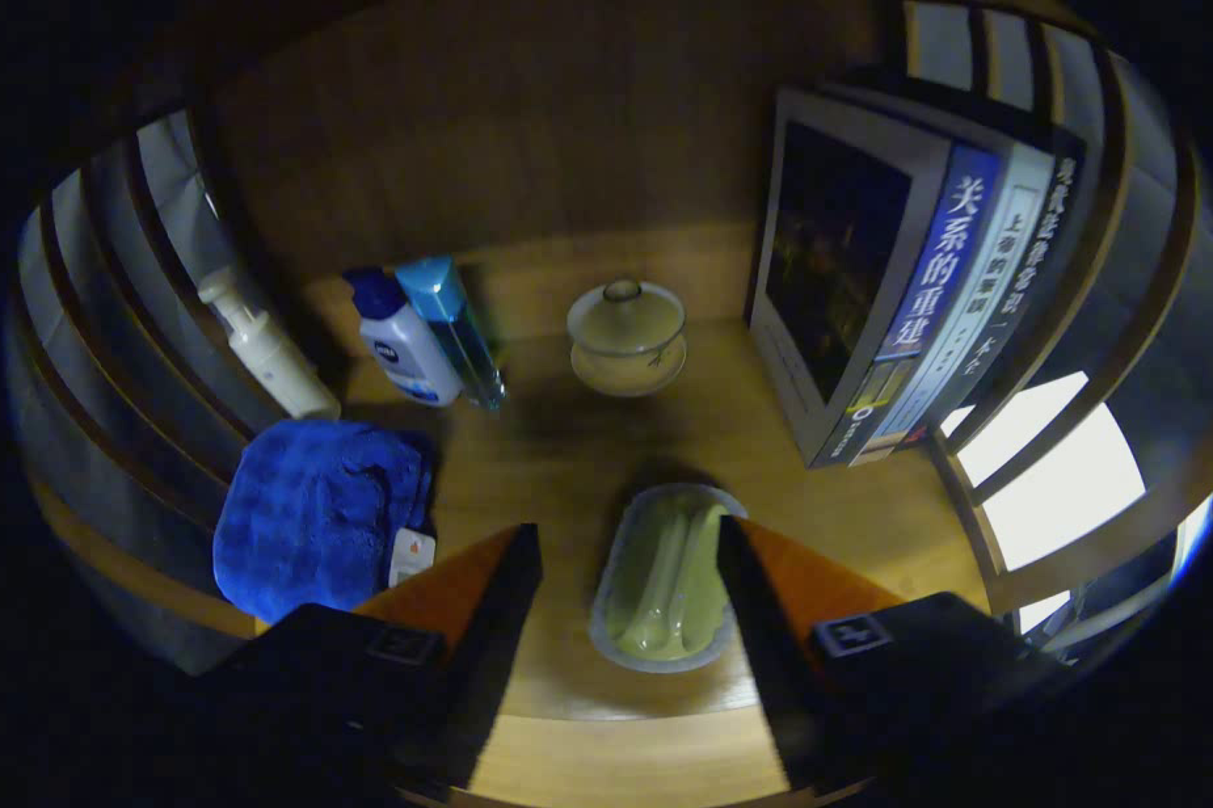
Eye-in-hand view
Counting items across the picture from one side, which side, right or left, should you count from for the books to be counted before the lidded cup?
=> Right
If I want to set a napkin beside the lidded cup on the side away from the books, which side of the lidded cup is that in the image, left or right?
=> Left
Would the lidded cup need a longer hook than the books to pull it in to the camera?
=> Yes
